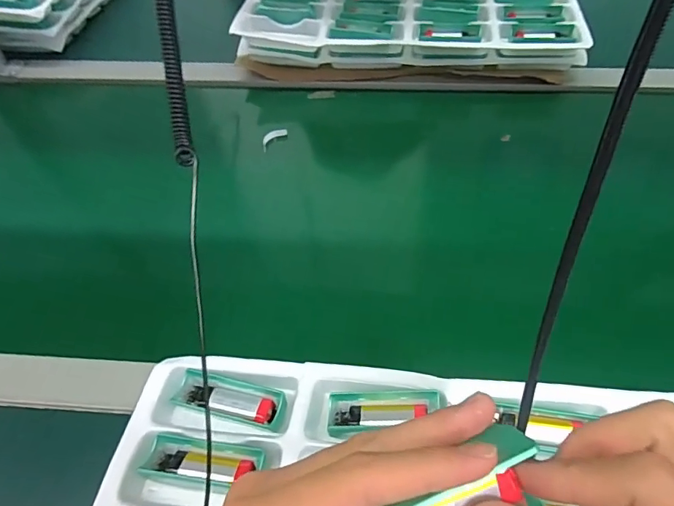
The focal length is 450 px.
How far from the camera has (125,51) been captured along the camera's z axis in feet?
2.799

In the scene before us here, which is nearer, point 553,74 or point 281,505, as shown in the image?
point 281,505

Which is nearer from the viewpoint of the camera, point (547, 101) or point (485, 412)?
point (485, 412)

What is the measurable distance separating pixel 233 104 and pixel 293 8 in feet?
0.693

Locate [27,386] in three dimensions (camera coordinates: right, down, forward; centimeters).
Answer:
(-28.0, 12.2, 44.5)

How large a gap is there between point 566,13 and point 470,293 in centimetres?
41.2

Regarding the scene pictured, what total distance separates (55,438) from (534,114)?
663 mm

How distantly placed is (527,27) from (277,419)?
0.538 meters

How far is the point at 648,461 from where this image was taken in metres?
0.131

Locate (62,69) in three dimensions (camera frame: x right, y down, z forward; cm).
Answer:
(-40.1, -27.0, 71.4)

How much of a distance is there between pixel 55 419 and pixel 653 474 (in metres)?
0.394

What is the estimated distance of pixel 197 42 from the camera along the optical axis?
34.05 inches

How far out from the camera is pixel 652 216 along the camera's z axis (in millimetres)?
1053

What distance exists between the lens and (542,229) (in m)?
0.679

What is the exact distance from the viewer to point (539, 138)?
64.8cm

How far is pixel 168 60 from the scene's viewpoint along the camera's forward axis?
0.238 m

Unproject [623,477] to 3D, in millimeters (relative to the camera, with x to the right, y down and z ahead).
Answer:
(89, 69, 132)

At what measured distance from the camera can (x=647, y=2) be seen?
69.1 cm

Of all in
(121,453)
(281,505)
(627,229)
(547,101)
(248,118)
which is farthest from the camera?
(627,229)

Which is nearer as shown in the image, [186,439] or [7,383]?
[186,439]

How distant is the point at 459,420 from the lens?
0.165 meters

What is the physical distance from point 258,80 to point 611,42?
1.981ft

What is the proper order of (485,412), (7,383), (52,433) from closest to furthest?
(485,412)
(52,433)
(7,383)
